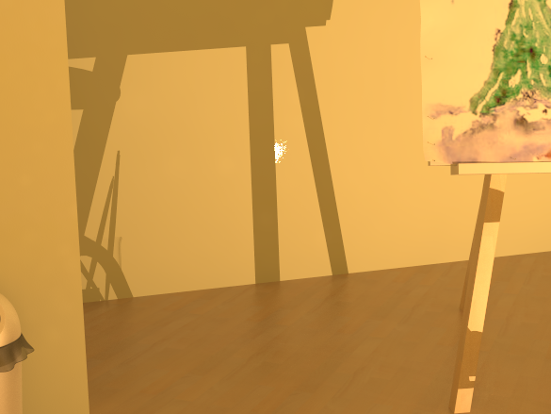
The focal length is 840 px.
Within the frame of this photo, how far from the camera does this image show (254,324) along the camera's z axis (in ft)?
10.8

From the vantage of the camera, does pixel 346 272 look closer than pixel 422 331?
No

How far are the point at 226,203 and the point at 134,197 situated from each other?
1.38 ft

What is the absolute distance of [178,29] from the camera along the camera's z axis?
3.58m

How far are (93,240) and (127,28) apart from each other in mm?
891

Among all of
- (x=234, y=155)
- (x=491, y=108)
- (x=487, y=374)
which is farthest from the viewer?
(x=234, y=155)

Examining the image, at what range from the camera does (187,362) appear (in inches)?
114

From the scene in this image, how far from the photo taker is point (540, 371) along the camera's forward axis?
2.79 metres

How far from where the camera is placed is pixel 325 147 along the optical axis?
3.92m

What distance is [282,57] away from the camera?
3770 mm

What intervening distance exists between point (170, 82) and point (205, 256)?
2.58ft

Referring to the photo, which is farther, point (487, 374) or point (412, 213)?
point (412, 213)

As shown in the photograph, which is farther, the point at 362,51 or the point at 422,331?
the point at 362,51

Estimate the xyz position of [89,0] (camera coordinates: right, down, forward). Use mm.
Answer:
(-743, -825, 3425)

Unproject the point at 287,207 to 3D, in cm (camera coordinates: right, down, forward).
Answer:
(6, 1, 390)

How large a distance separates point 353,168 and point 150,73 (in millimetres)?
1068

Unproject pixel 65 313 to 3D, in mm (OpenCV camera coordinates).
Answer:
(-545, 277, 2169)

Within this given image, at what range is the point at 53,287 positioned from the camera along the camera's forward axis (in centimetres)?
215

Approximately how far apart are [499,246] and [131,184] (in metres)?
2.00

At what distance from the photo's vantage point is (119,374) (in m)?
2.78

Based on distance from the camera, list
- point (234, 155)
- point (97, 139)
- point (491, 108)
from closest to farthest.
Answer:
1. point (491, 108)
2. point (97, 139)
3. point (234, 155)

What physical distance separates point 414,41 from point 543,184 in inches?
43.4

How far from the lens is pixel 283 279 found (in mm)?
3952
